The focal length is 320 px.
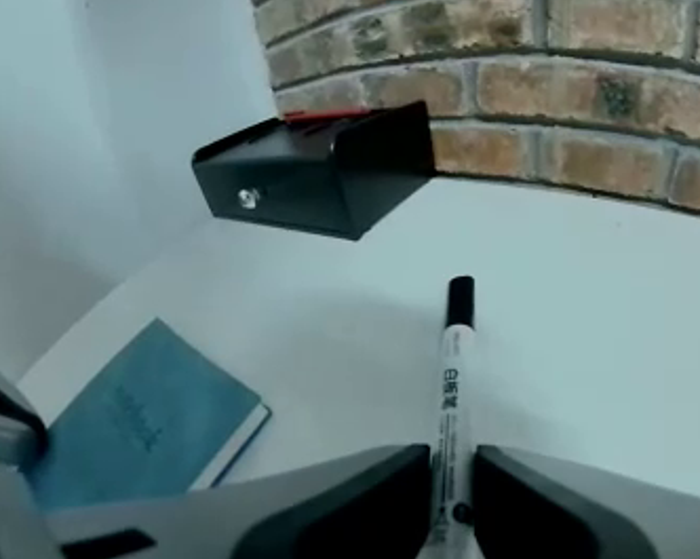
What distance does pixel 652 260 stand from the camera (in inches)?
5.72

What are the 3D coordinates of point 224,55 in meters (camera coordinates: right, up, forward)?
(-0.177, 0.280, 0.378)

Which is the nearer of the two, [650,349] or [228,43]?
[650,349]

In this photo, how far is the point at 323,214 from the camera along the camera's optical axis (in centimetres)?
26.6

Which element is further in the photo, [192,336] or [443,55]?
[443,55]

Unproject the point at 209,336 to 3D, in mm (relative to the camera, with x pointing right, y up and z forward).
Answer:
(-97, -37, 223)

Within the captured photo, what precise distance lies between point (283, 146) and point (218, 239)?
0.123m

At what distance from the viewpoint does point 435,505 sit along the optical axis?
0.095 meters

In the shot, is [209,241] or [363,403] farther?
[209,241]

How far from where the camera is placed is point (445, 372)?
0.126 metres

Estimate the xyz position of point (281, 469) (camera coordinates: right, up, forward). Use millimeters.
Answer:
(-34, -82, 133)

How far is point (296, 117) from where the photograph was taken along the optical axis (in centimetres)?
39.7

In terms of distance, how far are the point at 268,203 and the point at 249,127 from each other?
17.5 cm

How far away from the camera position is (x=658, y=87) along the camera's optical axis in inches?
5.67

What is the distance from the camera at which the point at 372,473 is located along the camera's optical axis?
8.1cm

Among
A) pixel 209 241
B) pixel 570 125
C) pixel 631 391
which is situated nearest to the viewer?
pixel 631 391

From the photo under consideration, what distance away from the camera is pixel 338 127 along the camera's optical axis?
0.315 m

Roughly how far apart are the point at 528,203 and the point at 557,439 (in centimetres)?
20.9

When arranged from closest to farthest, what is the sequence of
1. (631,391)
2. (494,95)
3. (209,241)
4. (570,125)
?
(631,391), (570,125), (494,95), (209,241)

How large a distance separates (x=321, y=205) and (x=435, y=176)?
0.465ft

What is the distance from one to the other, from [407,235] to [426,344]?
114mm

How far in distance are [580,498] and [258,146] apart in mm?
376

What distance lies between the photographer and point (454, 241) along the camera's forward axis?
0.224 meters
